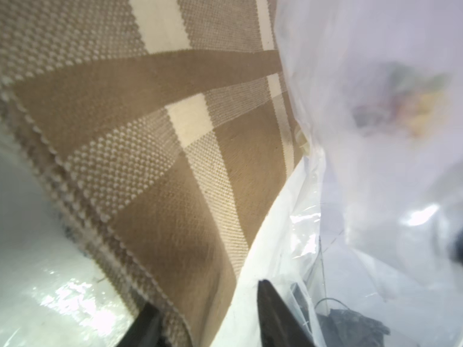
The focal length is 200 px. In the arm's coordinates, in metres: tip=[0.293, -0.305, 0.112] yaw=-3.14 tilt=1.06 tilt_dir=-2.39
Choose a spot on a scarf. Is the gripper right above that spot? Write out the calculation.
Scarf: pixel (153, 155)
Spot straight below the gripper: (208, 287)
Gap right in the picture ≈ -0.032 m
Gap up in the picture ≈ 0.057 m
Picture right, in the arm's axes = (cos(yaw), sin(yaw)) = (cos(-3.14), sin(-3.14)) = (-1.000, -0.002)
Picture up, in the arm's axes = (-sin(yaw), cos(yaw)) = (0.002, -1.000)
Move = gap right · picture right + gap up · picture up = -0.032 · (-1.000, -0.002) + 0.057 · (0.002, -1.000) = (0.032, -0.057) m
New position = tip + move = (0.293, -0.305) + (0.032, -0.057) = (0.325, -0.362) m
Length of the move = √(0.032² + (-0.057)²) = 0.065 m
Lined up (within 0.02 m)? 0.065 ≥ 0.02, so no
